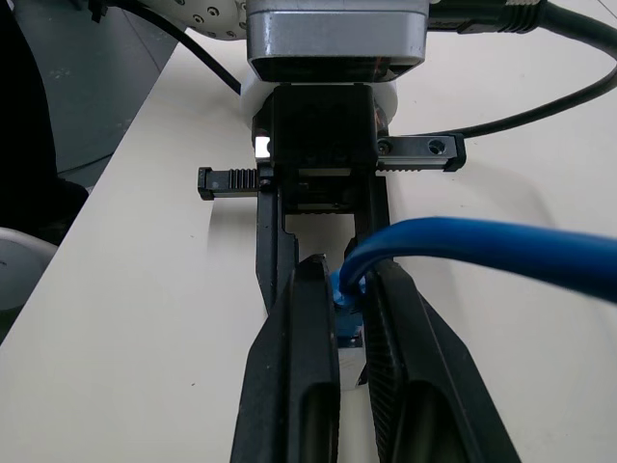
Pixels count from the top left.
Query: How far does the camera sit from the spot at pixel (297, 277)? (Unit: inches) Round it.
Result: 3
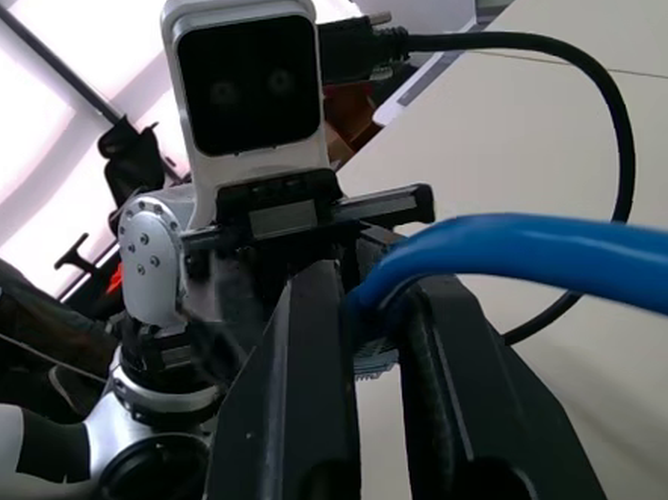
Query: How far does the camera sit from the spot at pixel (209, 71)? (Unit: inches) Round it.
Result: 6
